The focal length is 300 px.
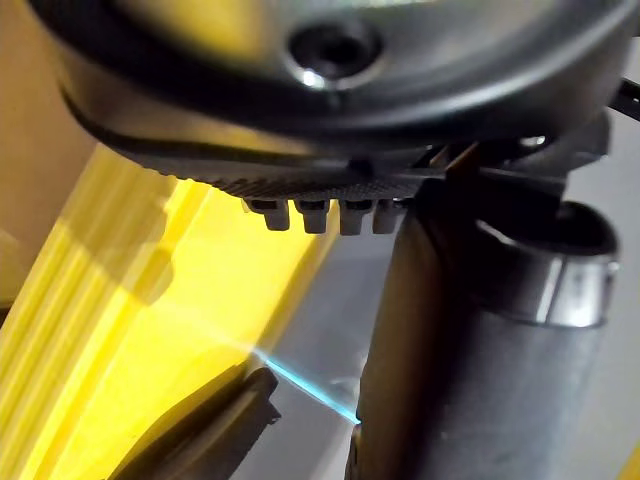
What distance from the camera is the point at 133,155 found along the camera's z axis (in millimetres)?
58

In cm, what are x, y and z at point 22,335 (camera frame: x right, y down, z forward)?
(-14.0, 3.6, 13.1)

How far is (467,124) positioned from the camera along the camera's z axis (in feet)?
0.156

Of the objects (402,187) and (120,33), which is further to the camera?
(402,187)

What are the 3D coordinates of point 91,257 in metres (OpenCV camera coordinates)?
(-0.103, 0.001, 0.126)

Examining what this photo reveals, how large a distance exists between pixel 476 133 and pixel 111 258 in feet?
0.468

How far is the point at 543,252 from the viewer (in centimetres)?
4.3

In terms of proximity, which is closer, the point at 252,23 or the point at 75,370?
the point at 252,23

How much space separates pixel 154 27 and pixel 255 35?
1.4 cm

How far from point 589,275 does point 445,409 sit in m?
0.031

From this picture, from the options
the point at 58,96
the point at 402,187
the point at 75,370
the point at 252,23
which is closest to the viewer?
the point at 252,23

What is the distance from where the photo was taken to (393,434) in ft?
0.200

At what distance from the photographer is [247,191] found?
0.082 metres

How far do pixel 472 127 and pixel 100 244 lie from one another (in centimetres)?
14.5

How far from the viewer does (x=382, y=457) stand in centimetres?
6.6

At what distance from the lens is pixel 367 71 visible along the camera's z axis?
1.75 inches

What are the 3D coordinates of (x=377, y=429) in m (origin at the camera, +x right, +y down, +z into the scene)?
(0.010, 0.040, 0.069)

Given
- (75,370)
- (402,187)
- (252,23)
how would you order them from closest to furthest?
(252,23) < (402,187) < (75,370)

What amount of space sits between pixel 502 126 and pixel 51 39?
69mm

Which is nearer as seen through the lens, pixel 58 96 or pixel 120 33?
pixel 120 33

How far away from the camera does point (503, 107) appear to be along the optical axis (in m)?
0.046

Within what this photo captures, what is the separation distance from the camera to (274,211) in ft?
0.403

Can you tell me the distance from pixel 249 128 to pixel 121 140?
27 mm
